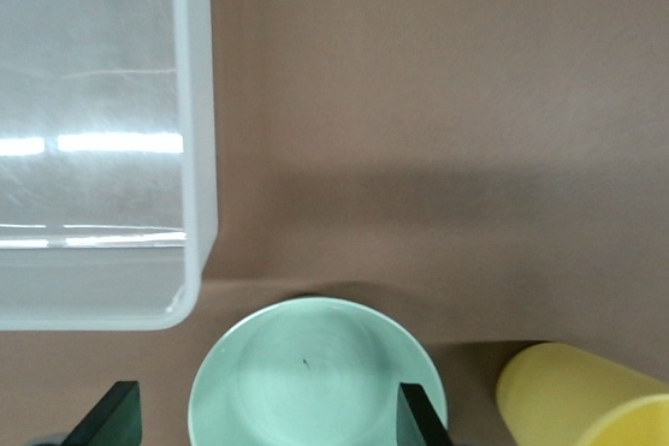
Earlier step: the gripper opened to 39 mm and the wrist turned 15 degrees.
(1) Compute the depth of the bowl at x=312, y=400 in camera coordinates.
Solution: 26.1 centimetres
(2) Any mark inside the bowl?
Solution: Yes, there is a small dark speck inside it.
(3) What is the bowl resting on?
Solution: A plain brown surface
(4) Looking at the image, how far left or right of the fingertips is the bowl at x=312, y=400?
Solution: Right 1.8 centimetres
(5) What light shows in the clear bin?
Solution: Bright white strip reflections
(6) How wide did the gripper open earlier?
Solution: The gripper opened to 39 mm.
